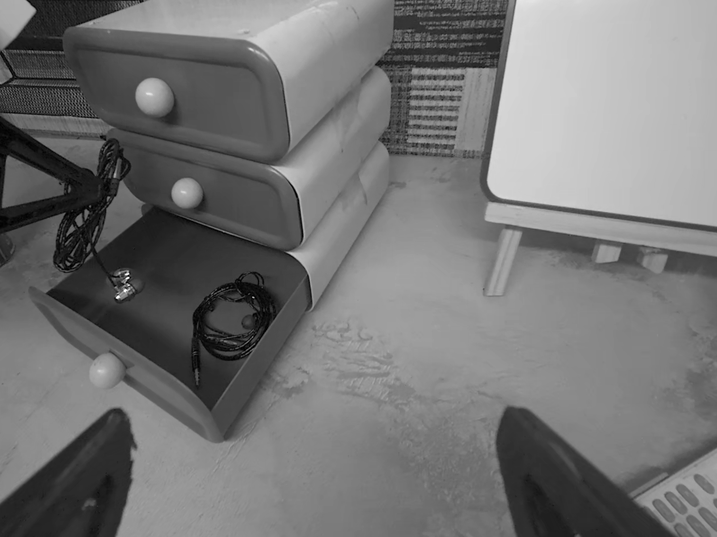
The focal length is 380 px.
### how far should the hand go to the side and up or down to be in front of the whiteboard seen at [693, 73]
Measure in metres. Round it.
I'd say 0.25 m to the right and 0.05 m up.

